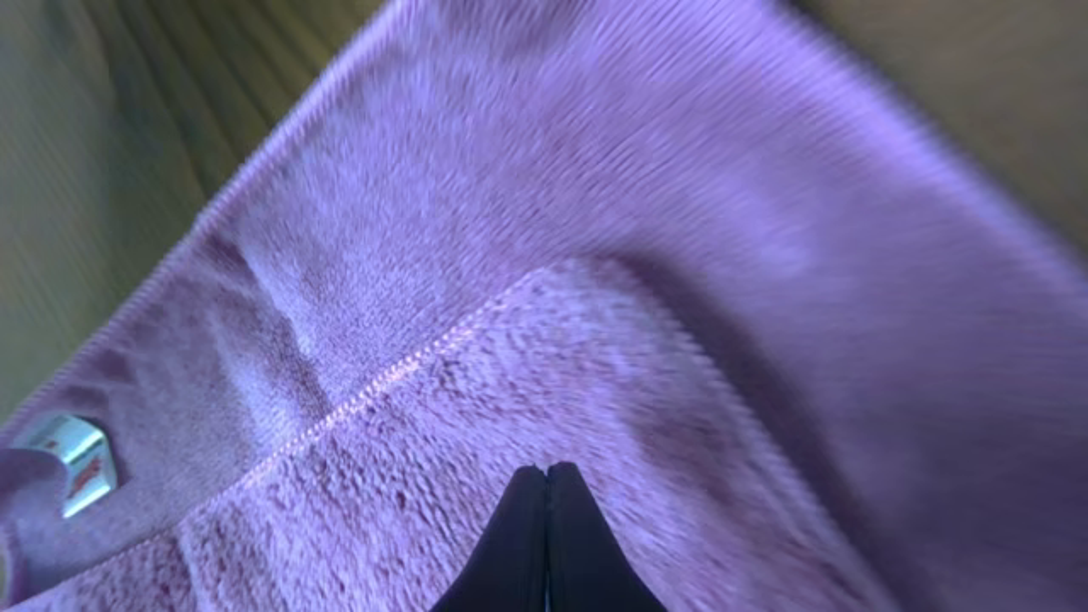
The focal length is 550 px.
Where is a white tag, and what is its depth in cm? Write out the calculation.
Position in the image: (65, 436)
Edges: (44, 418), (100, 497)
Size in the image = sqrt((100 - 44)**2 + (497 - 418)**2) = 97 px
Physical size ~ 3.4 cm
Distance = focal length * physical size / size in the image = 550 * 3.4 / 97 = 19.3 cm
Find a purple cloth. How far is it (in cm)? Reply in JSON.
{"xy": [519, 135], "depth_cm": 13.8}
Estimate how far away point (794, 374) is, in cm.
11.6
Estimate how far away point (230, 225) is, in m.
0.166
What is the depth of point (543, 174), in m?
0.135
